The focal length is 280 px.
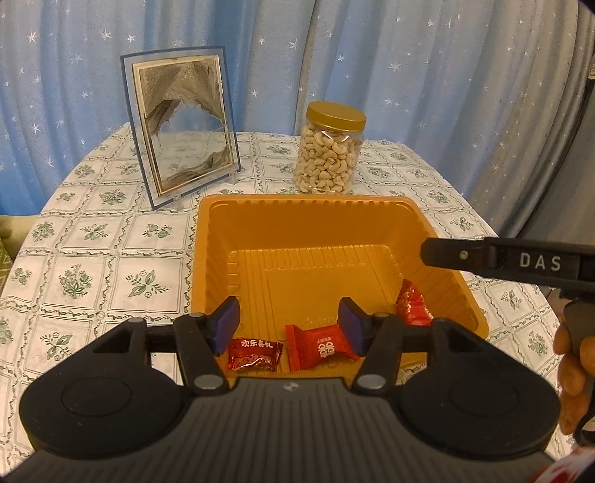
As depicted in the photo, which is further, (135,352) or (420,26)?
(420,26)

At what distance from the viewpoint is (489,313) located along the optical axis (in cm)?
30.1

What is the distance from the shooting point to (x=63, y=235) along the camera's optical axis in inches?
11.65

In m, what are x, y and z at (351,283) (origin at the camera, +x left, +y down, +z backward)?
(-0.072, 0.057, -0.317)

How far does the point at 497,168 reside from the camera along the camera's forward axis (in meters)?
0.959

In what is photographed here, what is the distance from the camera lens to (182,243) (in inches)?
12.81

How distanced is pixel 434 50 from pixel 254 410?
91.3 cm

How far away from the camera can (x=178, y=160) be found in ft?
1.181

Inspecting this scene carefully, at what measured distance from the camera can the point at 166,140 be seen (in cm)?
33.5

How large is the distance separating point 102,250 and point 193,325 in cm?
28.7

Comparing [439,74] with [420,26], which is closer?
[420,26]

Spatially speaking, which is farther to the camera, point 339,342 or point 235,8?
point 235,8

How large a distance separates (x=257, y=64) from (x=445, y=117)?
25.00 inches

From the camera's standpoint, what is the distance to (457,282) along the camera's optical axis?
0.254 m

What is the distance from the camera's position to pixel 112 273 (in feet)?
0.900

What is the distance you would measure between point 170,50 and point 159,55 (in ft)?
0.062

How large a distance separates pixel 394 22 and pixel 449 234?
1.778ft

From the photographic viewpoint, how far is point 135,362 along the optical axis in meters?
0.061

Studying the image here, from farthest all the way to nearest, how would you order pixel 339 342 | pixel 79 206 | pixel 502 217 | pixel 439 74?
pixel 502 217, pixel 439 74, pixel 79 206, pixel 339 342

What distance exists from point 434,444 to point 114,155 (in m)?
0.610

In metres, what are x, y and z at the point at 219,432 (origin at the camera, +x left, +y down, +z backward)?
(0.014, 0.039, -0.043)

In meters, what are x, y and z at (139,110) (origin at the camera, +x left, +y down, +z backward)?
(0.193, -0.158, -0.290)

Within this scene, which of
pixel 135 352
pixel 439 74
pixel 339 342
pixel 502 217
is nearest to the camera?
pixel 135 352
